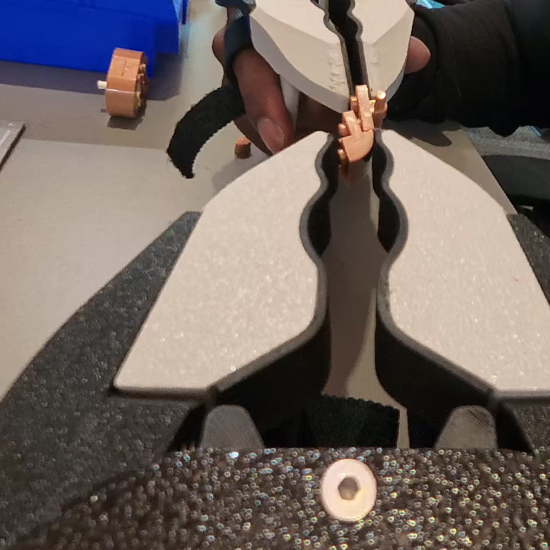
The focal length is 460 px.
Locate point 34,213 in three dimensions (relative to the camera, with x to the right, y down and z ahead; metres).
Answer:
(-0.115, -0.035, 0.249)

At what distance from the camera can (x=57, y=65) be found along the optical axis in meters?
0.339

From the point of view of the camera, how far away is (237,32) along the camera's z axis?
184 millimetres

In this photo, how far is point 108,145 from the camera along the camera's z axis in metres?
0.292

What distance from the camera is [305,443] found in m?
0.179

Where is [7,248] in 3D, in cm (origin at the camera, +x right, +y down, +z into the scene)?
(-11.7, -1.6, 23.4)

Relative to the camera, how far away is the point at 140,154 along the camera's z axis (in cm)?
29.0

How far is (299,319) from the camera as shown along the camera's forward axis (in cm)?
7.6

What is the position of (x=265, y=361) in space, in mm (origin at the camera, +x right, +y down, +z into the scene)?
(-1, 11, 71)

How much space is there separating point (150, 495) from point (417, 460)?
0.029 meters

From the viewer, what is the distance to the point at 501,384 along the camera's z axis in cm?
6.4

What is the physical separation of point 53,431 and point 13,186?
0.748 feet

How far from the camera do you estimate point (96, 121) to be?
0.306m

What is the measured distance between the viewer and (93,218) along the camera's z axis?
251 mm
